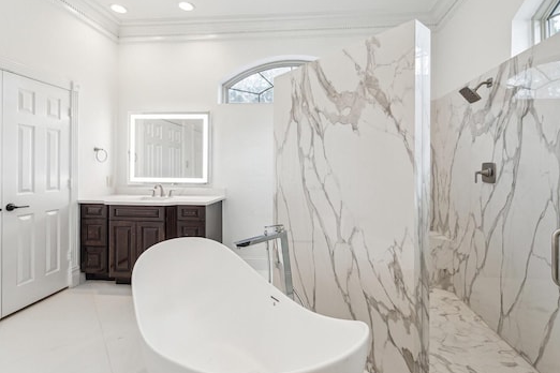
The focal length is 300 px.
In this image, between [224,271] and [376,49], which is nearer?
[376,49]

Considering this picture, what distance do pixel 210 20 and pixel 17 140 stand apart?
218 cm

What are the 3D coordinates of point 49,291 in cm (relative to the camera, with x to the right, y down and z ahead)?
(-207, 94, 283)

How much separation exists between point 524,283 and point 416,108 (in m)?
1.25

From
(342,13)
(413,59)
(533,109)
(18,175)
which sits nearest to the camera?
(413,59)

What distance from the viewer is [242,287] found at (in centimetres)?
182

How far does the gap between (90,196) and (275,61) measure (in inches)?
98.9

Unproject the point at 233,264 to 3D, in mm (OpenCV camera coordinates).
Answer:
(-292, 489, 1932)

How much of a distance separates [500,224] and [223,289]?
184 cm

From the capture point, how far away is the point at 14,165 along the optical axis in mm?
2431

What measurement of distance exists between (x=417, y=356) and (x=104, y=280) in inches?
120

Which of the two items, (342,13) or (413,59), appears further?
(342,13)

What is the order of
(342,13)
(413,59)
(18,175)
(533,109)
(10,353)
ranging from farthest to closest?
(342,13) > (18,175) > (10,353) > (533,109) > (413,59)

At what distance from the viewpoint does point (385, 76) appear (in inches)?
57.2

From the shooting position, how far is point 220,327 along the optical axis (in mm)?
1850

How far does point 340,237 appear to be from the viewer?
176cm

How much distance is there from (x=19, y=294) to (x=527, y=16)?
4.29m

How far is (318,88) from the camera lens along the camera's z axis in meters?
1.84

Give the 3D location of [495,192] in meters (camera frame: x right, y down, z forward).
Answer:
(1.45, 0.04, 1.95)

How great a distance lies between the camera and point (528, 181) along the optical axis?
1.63 m

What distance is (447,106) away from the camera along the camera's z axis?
8.50ft

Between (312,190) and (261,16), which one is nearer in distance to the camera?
(312,190)

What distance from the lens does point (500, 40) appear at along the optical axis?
2.05m
